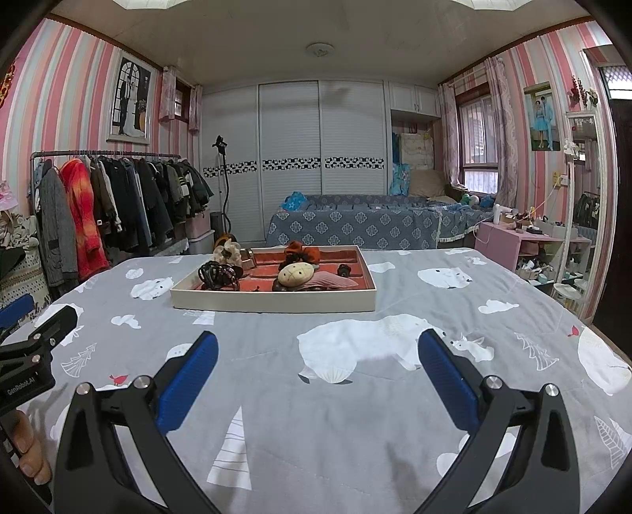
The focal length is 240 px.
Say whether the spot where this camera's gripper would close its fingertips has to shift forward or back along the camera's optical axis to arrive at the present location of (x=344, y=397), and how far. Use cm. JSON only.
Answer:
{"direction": "forward", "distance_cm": 6.7}

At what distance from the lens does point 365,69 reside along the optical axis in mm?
2790

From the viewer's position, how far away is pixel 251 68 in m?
2.659

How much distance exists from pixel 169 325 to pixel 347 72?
4025mm

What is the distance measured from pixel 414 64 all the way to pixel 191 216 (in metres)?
3.631

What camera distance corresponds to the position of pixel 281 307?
0.347 meters

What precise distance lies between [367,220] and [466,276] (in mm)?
1322

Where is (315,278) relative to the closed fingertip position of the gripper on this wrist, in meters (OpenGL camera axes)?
(-0.003, 0.006, -0.262)

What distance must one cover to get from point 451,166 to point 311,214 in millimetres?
2628

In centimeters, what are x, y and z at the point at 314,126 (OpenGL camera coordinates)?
(-3.5, 200.2, -328.6)

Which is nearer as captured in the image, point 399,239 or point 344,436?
point 344,436

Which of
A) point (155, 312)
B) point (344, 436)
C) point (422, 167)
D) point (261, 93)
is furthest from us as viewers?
point (422, 167)

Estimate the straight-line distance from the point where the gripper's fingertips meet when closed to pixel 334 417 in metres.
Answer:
0.107

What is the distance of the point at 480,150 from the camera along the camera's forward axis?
8.598 feet

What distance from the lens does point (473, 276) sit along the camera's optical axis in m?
0.413

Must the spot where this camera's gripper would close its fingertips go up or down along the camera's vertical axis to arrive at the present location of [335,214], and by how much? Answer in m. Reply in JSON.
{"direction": "up", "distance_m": 0.356}

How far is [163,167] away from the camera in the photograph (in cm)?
191.0

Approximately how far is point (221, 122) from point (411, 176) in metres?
3.145

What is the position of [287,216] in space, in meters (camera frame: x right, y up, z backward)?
(-0.204, 0.299, -1.677)

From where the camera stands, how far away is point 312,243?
1.730 meters

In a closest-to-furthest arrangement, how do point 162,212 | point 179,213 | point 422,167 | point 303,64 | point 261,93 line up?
point 162,212 → point 179,213 → point 303,64 → point 261,93 → point 422,167

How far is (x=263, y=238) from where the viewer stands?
148.41 inches

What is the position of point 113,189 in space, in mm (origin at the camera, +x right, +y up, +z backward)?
(-1413, 491, -1200)

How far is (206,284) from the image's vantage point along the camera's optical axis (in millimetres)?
428

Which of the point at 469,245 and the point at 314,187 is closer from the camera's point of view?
the point at 469,245

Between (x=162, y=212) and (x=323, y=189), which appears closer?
(x=162, y=212)

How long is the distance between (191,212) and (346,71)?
3044 mm
